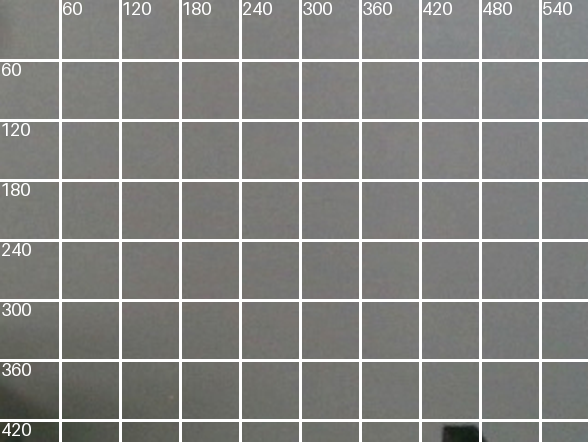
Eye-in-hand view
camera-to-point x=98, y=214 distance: 64.9 centimeters
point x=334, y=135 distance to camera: 64.6 centimeters
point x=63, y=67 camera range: 62.2 centimeters
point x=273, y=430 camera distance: 69.7 centimeters
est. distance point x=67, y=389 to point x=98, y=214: 17.5 centimeters
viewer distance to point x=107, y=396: 68.2 centimeters
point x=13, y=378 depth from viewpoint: 67.4 centimeters
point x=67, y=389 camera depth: 67.9 centimeters
